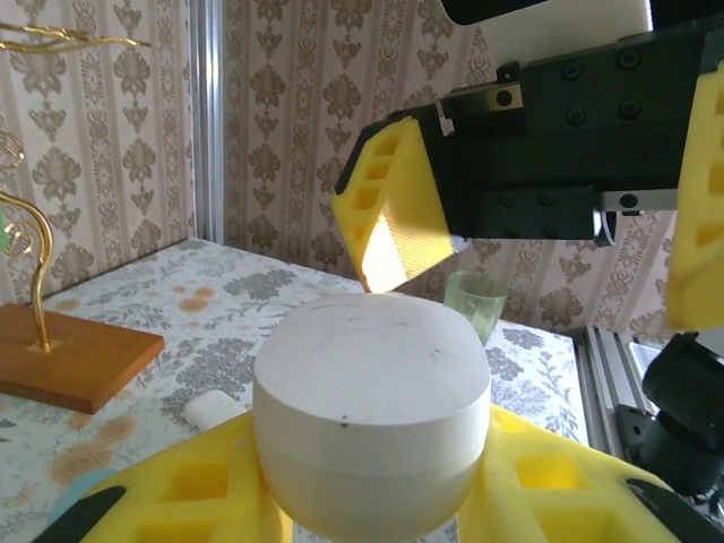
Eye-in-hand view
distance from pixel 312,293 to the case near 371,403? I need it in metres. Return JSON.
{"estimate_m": 0.654}
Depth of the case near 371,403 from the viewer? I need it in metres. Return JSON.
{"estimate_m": 0.059}
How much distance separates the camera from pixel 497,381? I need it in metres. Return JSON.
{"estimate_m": 0.551}
